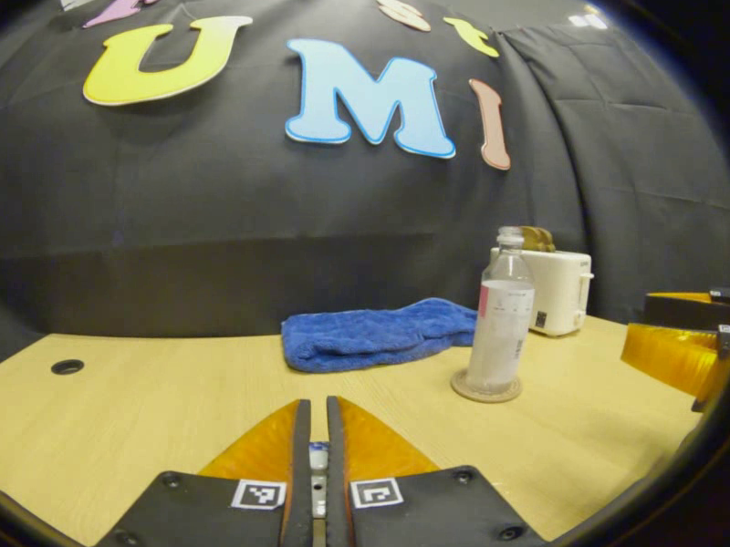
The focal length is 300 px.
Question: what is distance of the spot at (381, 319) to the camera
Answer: 20.0 inches

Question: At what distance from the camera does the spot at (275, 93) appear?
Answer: 16.3 inches

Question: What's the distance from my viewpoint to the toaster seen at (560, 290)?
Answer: 17.1 inches

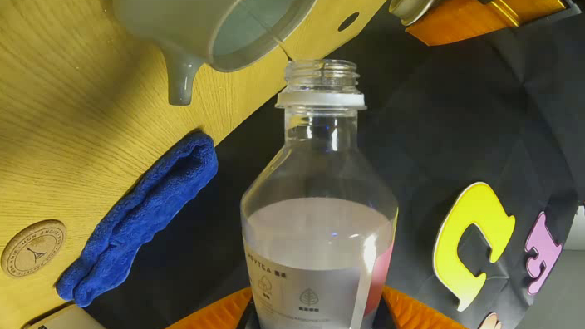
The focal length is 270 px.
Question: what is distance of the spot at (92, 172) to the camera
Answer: 8.5 inches

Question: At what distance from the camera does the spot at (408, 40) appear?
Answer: 18.8 inches

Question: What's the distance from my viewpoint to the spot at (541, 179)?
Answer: 20.3 inches

